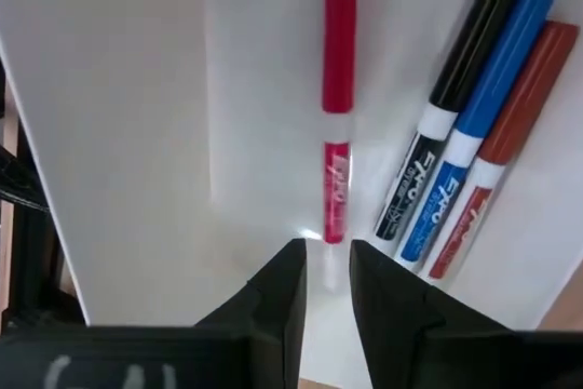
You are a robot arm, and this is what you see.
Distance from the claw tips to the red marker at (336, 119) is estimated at 5.7 centimeters.
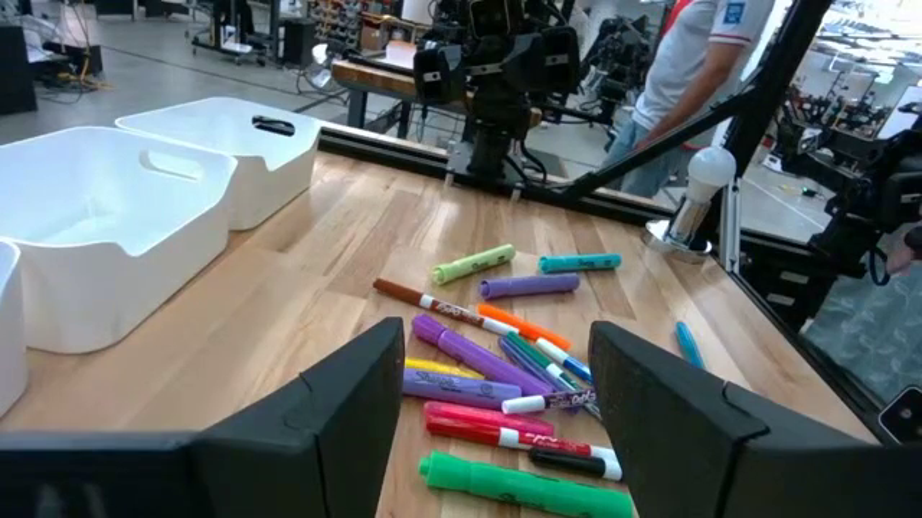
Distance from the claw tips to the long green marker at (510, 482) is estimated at 18.0 centimeters.
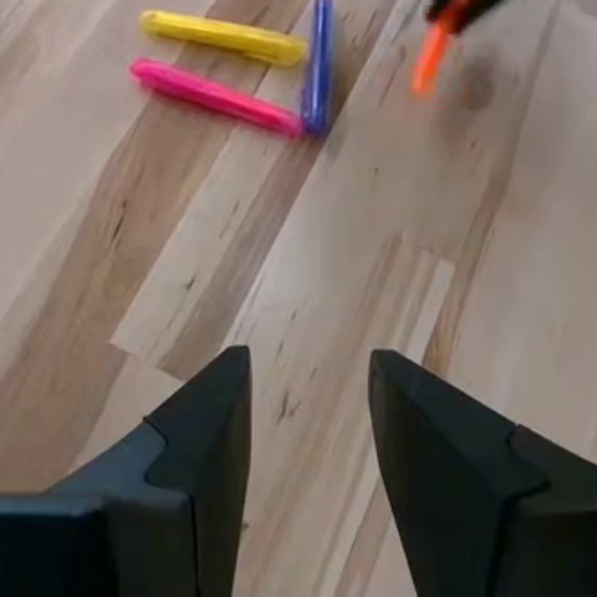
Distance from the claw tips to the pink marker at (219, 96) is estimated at 21.2 centimeters.
